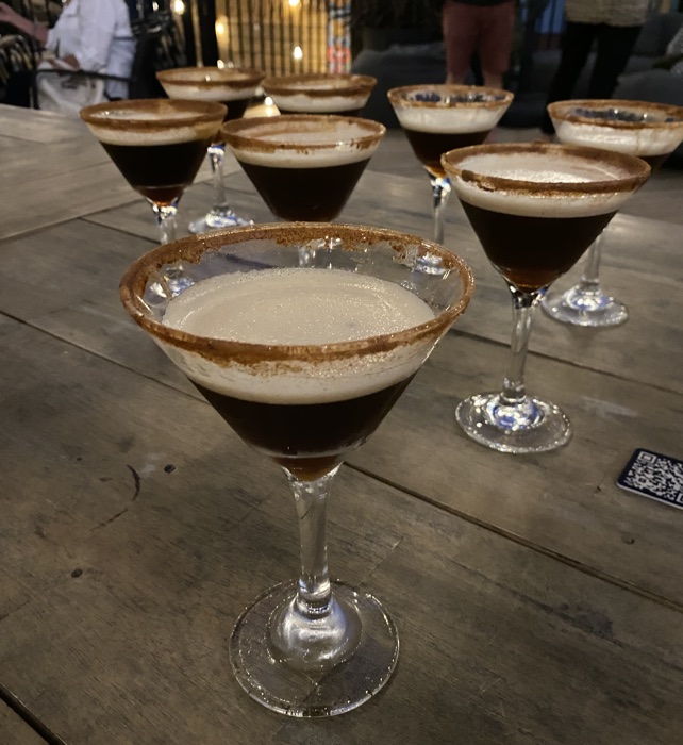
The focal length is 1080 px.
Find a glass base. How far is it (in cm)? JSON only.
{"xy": [313, 680], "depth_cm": 39.4}
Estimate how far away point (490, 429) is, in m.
0.506
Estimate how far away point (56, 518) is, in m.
0.452
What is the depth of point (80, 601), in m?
0.411
